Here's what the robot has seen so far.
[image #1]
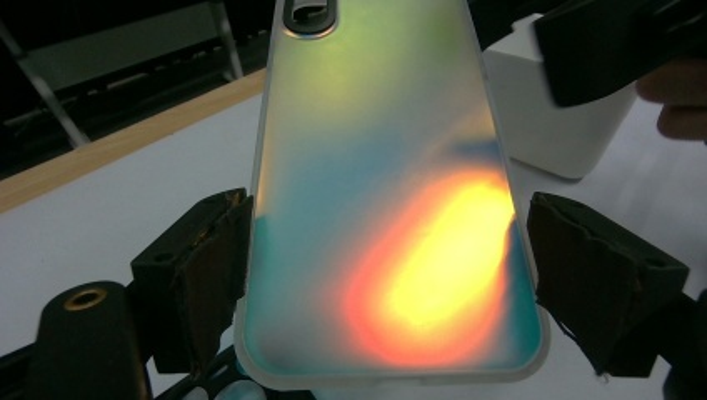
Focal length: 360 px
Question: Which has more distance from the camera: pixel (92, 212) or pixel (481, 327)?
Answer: Pixel (92, 212).

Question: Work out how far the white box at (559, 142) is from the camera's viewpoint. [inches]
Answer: About 11.2 inches.

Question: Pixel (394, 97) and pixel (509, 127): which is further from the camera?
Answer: Pixel (509, 127).

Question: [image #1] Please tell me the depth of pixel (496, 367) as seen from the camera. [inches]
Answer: About 3.1 inches.

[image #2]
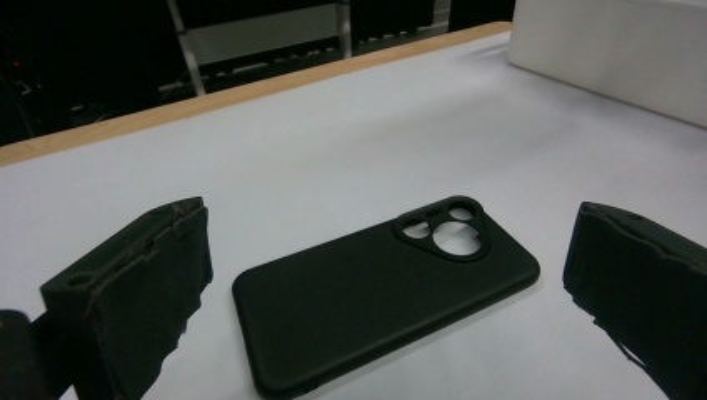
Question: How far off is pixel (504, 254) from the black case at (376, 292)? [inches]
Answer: About 3.1 inches.

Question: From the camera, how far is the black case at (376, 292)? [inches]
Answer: About 7.6 inches.

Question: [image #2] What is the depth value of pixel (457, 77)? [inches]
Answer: About 17.1 inches.

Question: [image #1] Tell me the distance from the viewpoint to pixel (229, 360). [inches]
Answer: About 7.4 inches.

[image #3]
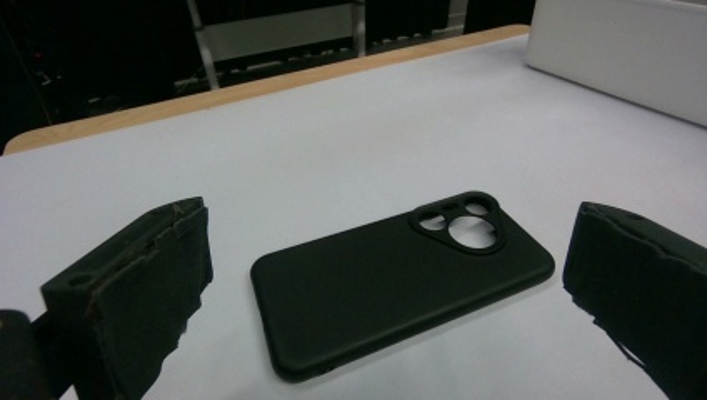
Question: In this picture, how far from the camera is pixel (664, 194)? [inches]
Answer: About 10.4 inches.

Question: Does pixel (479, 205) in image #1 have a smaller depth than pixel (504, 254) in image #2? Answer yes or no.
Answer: Yes.

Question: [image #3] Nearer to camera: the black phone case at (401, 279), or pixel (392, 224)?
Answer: The black phone case at (401, 279).

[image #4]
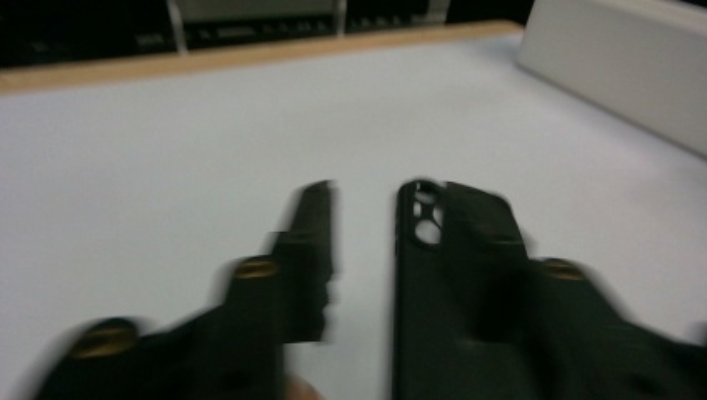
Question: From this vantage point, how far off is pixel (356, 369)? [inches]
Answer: About 6.4 inches.

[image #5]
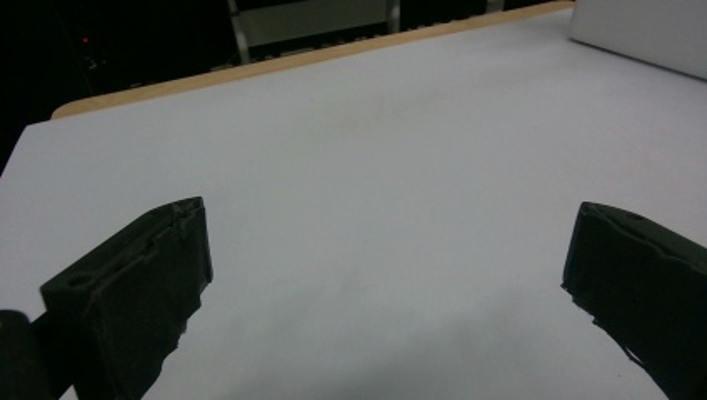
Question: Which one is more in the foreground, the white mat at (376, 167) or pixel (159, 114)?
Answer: The white mat at (376, 167).

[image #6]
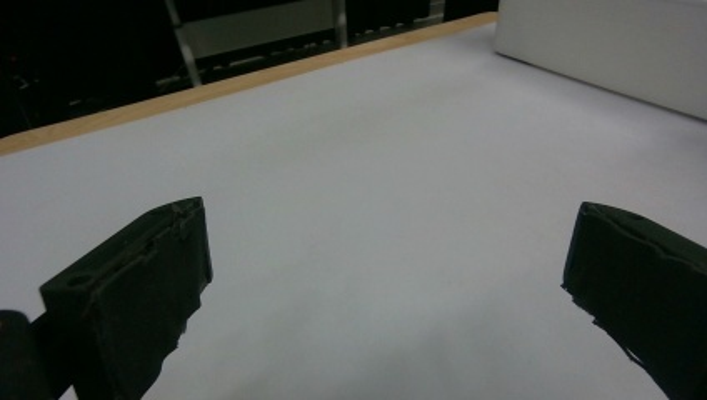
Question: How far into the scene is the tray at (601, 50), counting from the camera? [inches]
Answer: About 14.4 inches.

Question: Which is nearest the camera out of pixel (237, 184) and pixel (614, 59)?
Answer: Pixel (237, 184).

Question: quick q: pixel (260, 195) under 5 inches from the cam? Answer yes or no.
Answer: No.

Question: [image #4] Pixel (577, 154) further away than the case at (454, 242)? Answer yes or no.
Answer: Yes.

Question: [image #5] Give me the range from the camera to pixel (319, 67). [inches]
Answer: About 16.1 inches.

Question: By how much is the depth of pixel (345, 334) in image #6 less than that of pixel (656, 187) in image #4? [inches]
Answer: 4.3 inches.

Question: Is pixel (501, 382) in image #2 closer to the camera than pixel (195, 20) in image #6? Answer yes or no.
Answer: Yes.

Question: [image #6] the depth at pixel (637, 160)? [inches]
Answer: About 11.4 inches.

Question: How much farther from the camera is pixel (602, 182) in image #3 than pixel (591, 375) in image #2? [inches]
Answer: 4.3 inches.

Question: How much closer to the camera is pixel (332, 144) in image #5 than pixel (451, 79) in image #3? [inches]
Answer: 5.9 inches.

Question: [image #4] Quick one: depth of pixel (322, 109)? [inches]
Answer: About 13.1 inches.

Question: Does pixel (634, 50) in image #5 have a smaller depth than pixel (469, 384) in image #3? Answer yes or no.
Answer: No.

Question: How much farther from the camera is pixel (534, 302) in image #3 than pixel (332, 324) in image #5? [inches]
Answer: 1.1 inches.

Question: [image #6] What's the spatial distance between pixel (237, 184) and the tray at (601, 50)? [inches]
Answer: About 15.0 inches.

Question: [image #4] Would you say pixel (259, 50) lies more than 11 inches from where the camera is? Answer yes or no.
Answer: Yes.

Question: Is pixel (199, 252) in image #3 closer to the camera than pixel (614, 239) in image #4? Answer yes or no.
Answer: Yes.

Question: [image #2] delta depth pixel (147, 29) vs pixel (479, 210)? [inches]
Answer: About 51.1 inches.

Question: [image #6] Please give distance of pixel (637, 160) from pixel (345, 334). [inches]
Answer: About 10.8 inches.

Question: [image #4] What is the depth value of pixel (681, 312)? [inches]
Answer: About 8.1 inches.

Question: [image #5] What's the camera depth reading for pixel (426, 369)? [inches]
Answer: About 5.9 inches.

